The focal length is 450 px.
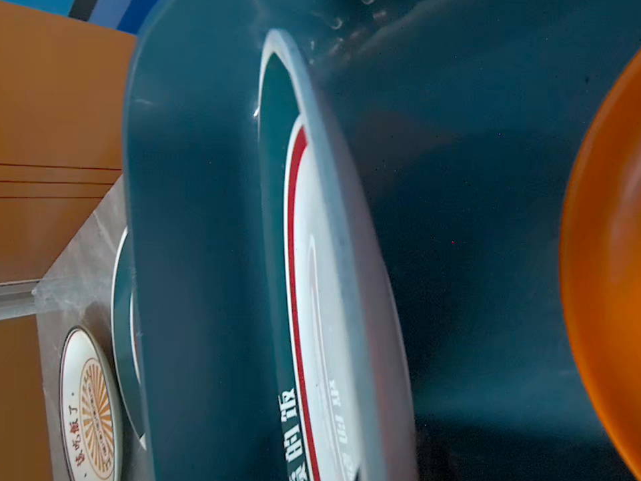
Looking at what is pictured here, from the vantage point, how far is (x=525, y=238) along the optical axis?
148mm

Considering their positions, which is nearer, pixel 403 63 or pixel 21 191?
pixel 403 63

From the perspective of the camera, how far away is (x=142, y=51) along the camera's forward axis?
0.219 metres

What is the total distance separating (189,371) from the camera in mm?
245

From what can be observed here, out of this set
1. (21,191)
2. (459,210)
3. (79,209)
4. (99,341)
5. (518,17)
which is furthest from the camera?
(79,209)

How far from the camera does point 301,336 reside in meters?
0.203

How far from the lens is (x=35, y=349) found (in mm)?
796

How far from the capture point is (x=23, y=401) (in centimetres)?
76.6

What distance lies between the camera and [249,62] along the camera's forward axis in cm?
22.6

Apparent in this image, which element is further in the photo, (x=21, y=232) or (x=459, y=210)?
(x=21, y=232)

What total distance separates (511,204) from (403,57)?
0.075 m

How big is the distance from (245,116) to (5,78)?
0.617 feet

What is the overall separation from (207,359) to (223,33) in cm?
15.0

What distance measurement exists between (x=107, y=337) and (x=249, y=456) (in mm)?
323

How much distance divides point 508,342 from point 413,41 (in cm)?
11.7

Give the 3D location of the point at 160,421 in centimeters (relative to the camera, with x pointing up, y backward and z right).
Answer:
(-7.8, -23.6, -7.1)

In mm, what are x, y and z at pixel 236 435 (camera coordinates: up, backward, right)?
(-91, -248, -39)

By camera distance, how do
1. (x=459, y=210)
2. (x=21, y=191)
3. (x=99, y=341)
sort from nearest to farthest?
(x=459, y=210)
(x=21, y=191)
(x=99, y=341)

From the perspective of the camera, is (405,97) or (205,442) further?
(205,442)

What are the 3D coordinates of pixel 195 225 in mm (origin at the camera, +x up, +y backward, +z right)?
(8, -254, -63)

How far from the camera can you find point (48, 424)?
725mm

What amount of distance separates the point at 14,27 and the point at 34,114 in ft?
0.325

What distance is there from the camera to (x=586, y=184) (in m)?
0.113
